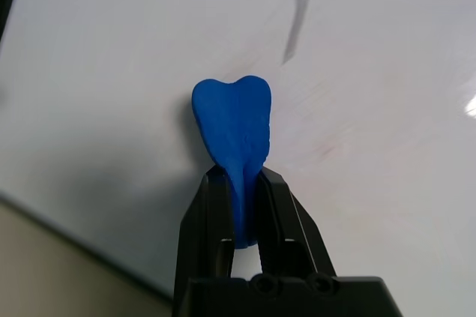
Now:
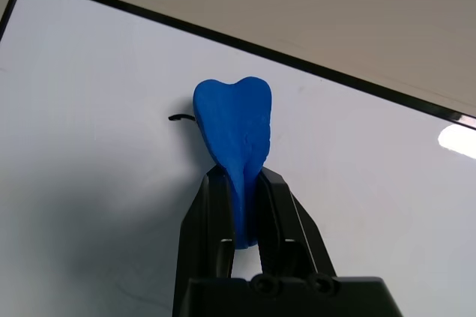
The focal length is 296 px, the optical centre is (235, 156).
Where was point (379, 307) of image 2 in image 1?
on the gripper
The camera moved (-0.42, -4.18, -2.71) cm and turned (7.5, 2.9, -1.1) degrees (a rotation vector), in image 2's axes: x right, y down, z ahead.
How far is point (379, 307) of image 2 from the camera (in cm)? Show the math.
Match in image 1: it moves with the camera, so can't triangulate
Estimated depth ≈ 6.0 cm
